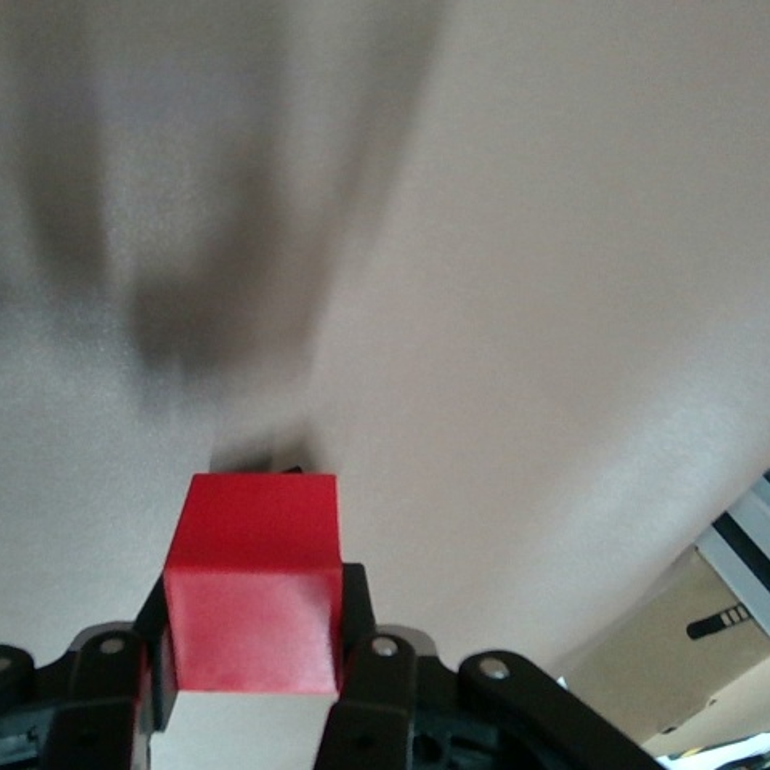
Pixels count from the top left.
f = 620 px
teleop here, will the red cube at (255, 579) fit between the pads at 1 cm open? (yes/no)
No
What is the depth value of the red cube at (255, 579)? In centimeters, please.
12.3
